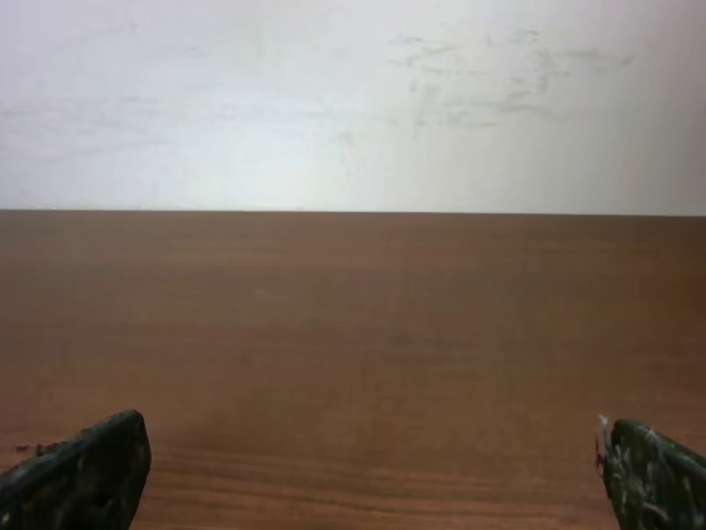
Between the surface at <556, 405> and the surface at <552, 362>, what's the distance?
4.5 centimeters
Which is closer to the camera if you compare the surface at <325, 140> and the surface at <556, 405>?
the surface at <556, 405>
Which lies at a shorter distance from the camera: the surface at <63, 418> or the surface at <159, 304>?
the surface at <63, 418>
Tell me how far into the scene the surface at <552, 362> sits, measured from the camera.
36.0 centimeters
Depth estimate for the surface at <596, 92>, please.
52.8 centimeters
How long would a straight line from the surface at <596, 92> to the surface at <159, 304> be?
52.2 centimeters
